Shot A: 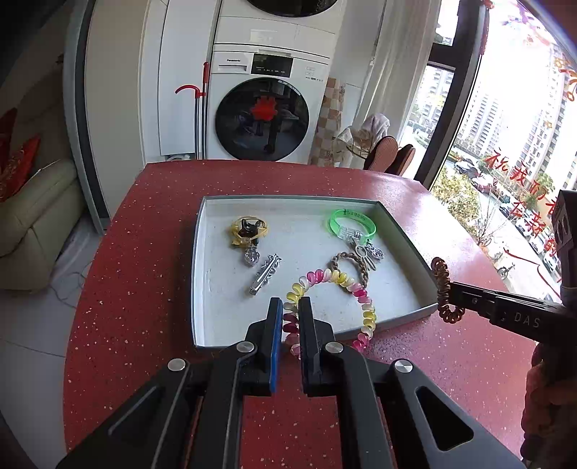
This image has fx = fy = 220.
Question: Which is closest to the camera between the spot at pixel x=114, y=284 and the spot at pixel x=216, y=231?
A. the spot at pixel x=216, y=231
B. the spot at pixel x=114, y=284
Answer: B. the spot at pixel x=114, y=284

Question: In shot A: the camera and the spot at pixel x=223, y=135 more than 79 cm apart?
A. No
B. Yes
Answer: B. Yes

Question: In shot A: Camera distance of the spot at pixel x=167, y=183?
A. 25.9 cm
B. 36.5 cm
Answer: B. 36.5 cm

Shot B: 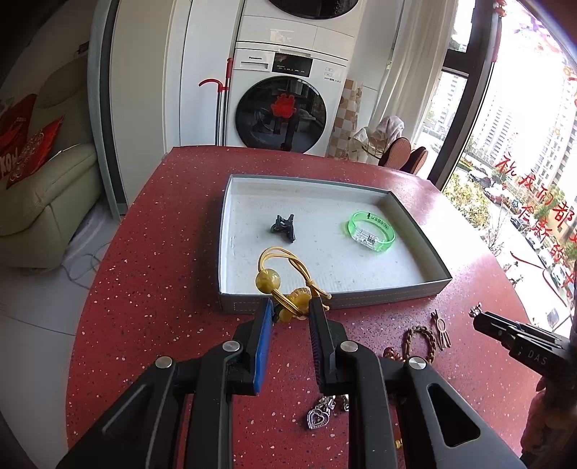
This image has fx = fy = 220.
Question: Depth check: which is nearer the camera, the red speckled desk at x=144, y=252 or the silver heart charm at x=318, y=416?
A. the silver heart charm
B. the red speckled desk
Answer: A. the silver heart charm

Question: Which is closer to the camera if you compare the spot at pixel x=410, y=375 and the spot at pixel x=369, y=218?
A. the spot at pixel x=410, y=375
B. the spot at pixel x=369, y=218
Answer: A. the spot at pixel x=410, y=375

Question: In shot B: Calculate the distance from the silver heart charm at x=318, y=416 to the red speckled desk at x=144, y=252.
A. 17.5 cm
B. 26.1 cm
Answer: B. 26.1 cm

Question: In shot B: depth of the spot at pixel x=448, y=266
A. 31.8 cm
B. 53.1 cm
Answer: A. 31.8 cm

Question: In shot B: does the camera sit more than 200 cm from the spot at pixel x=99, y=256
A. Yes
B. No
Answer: B. No

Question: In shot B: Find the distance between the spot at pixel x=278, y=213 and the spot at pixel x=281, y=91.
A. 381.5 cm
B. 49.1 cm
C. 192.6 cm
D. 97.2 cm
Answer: D. 97.2 cm

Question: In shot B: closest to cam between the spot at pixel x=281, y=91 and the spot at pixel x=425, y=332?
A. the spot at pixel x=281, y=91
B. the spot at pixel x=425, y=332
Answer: B. the spot at pixel x=425, y=332

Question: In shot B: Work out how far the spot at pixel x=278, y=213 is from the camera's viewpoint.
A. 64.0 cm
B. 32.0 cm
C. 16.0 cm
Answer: B. 32.0 cm

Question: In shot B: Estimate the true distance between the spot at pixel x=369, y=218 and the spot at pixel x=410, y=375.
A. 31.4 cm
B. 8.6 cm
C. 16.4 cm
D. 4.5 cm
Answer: A. 31.4 cm

